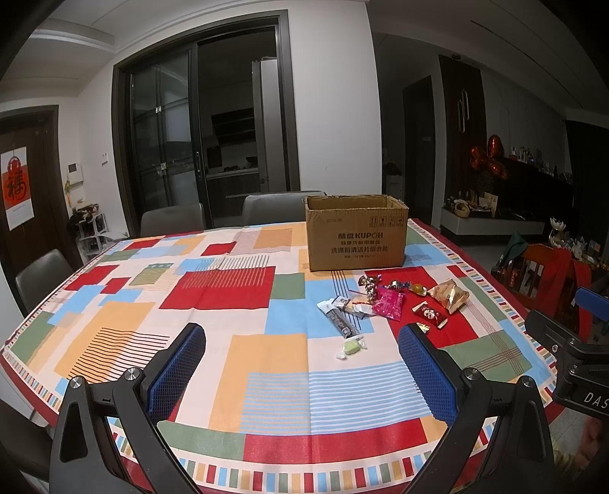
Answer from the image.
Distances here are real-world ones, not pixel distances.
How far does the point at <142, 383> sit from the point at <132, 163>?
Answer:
approximately 221.9cm
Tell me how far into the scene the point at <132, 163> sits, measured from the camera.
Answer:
approximately 152.2cm
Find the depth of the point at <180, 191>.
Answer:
approximately 168.3cm
